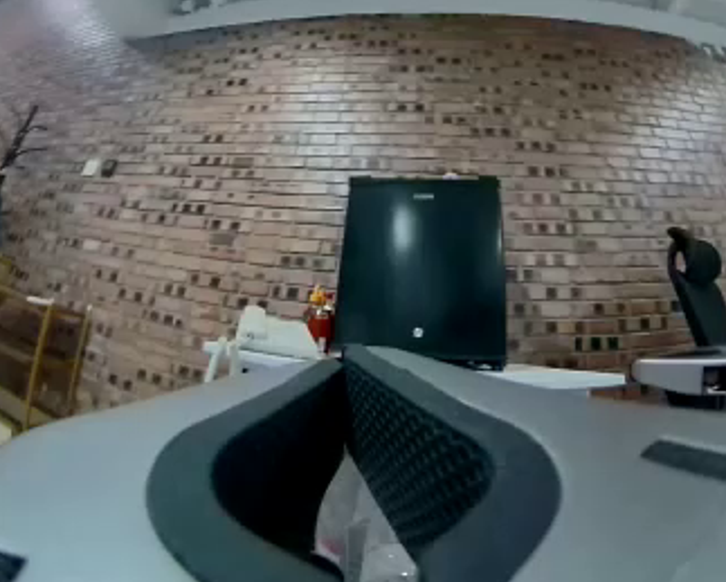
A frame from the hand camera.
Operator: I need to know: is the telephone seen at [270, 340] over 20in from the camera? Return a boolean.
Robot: True
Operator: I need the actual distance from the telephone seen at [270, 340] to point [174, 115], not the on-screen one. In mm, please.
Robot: My estimate is 1508mm.
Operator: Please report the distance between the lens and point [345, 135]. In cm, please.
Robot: Around 136.3cm.
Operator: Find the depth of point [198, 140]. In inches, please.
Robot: The depth is 56.1in.
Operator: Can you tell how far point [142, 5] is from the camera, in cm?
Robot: About 138.9cm.
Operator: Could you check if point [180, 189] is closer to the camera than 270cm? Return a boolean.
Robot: True
